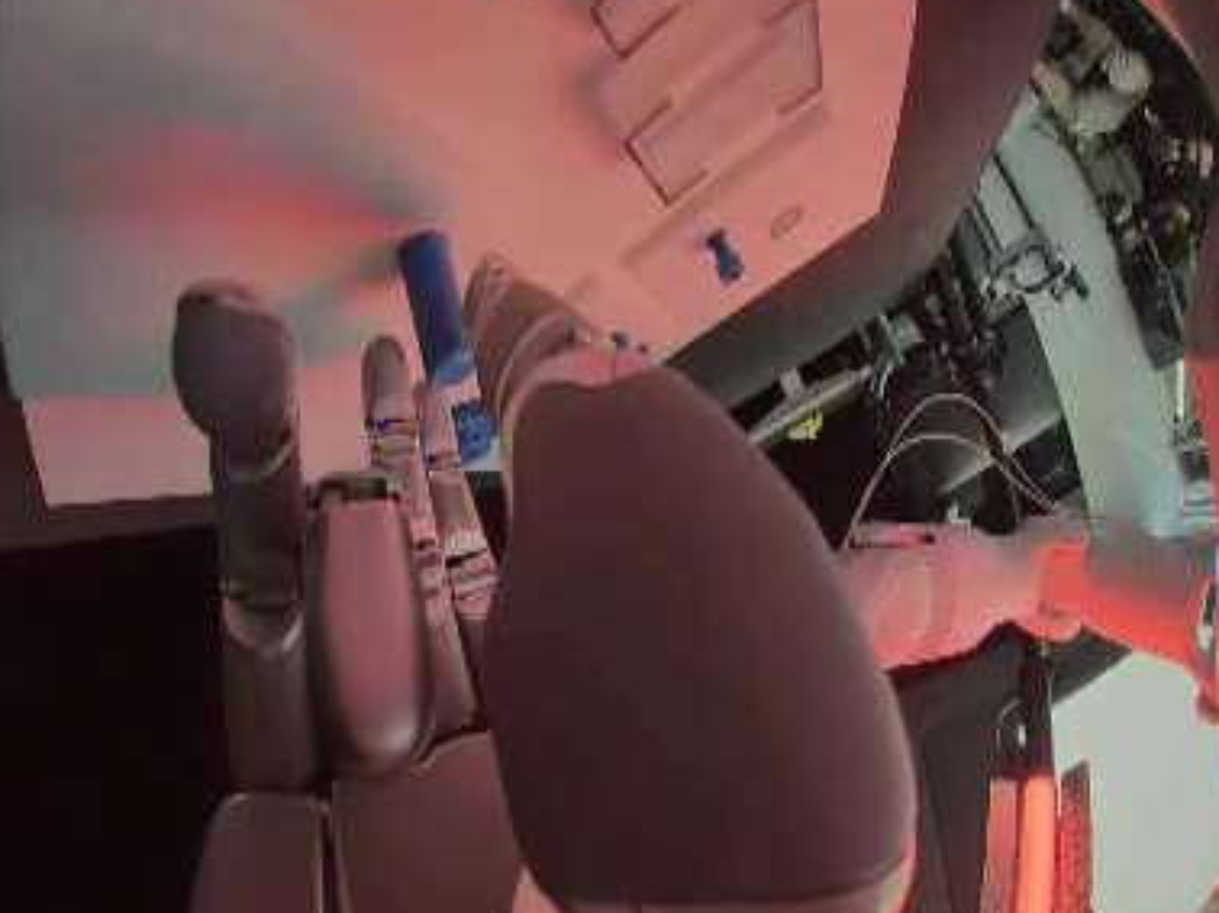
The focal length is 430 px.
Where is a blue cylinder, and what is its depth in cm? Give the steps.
Location: (427, 259)
Edges: (419, 233), (454, 380)
Size in the image = √((454 − 419)² + (380 − 233)²) = 151 px
Actual size ≈ 4.0 cm
Depth = focal length × actual size / size in the image = 430 × 4.0 / 151 = 11.4 cm
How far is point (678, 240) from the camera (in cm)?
19.2
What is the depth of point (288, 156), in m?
0.088
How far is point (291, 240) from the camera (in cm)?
10.8
